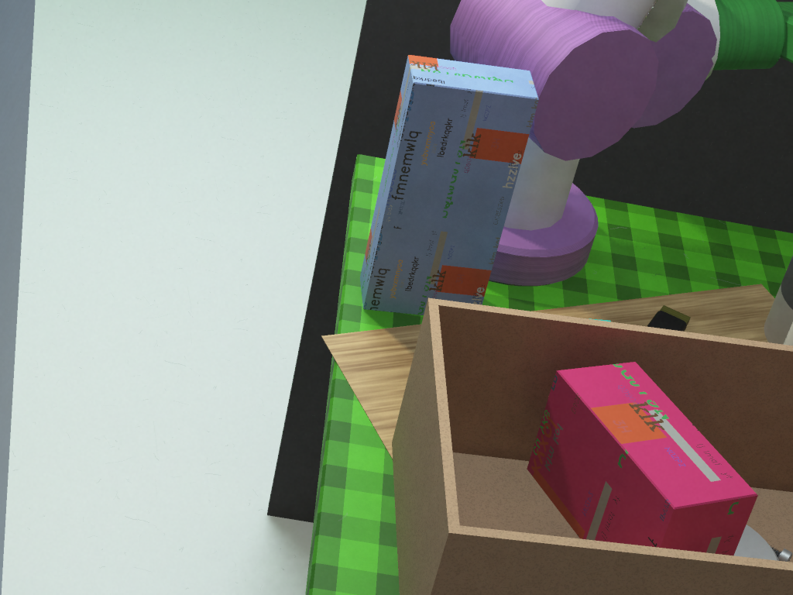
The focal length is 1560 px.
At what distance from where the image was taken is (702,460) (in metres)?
0.881

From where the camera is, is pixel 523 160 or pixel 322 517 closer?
pixel 322 517

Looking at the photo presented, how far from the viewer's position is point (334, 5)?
116.34 inches

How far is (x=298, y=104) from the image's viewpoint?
8.616ft

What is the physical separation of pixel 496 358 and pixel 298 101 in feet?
5.628

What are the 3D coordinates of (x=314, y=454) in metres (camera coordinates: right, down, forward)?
(-0.094, 0.179, 1.779)

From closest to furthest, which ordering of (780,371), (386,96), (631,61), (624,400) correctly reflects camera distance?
(624,400) → (780,371) → (631,61) → (386,96)

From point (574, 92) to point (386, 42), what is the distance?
1.331 ft

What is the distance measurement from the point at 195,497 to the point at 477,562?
1.076 m

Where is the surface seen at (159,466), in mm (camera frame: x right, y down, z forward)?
(-286, 203, 1871)

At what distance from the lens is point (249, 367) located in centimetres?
205.0

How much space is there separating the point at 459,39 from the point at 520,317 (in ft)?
0.948

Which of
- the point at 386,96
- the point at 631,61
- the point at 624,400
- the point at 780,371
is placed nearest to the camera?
the point at 624,400

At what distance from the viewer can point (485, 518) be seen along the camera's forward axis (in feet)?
3.204

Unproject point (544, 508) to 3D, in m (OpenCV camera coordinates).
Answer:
(0.094, 0.135, 0.994)

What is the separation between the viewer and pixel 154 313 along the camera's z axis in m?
2.103

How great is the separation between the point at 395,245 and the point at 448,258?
0.041 m

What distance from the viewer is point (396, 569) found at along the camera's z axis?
36.70 inches

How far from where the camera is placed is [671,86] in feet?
4.192

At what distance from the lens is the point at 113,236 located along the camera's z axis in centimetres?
222.6

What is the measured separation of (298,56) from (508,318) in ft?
6.150

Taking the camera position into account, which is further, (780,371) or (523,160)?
(523,160)
